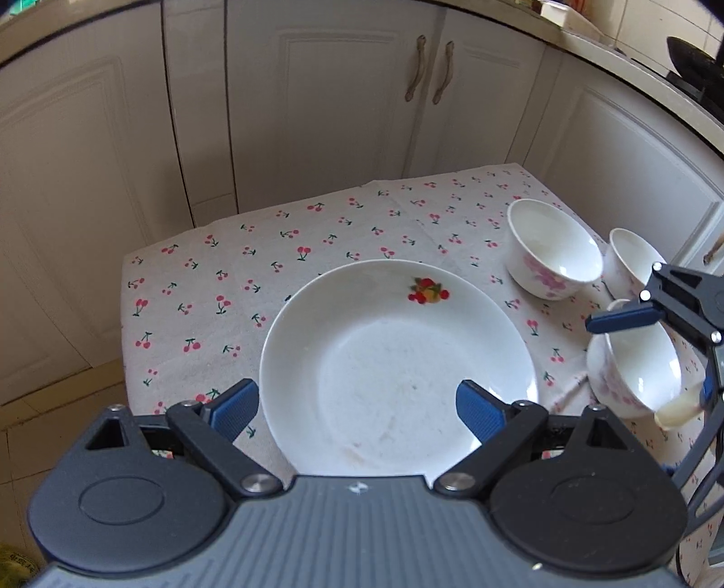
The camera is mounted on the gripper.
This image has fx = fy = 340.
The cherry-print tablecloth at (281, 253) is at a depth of 11.2 inches.
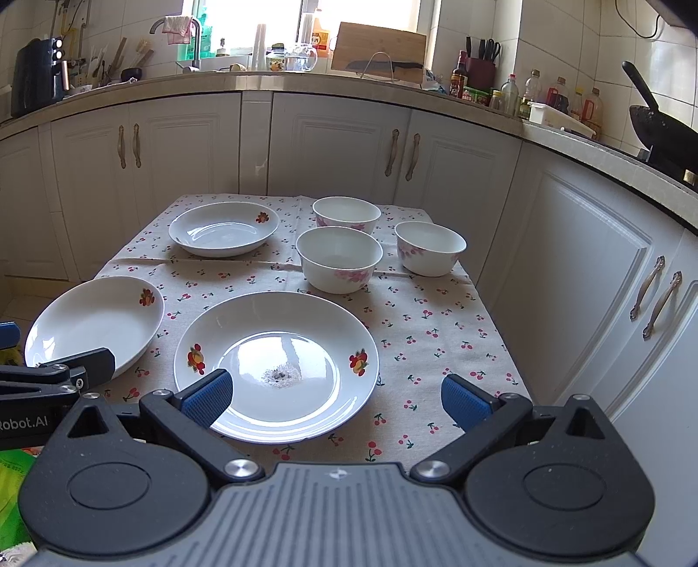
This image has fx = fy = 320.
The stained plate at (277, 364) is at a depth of 11.5 inches.
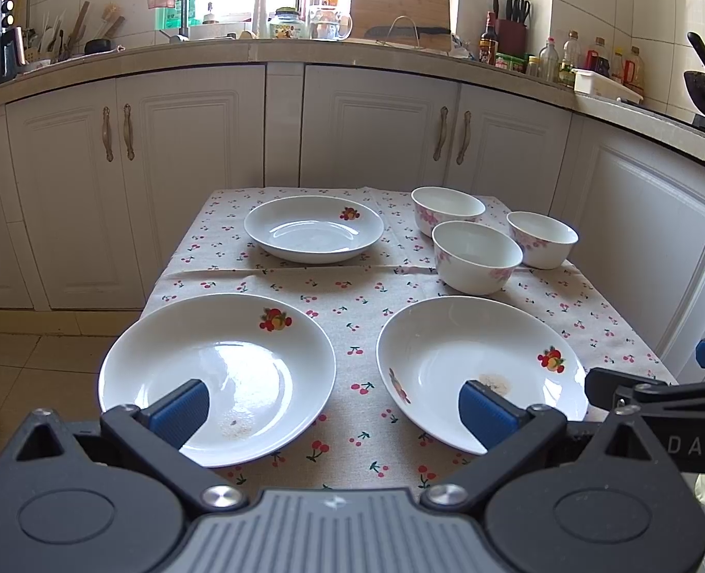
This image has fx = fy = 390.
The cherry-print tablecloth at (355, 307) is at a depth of 15.1 inches.
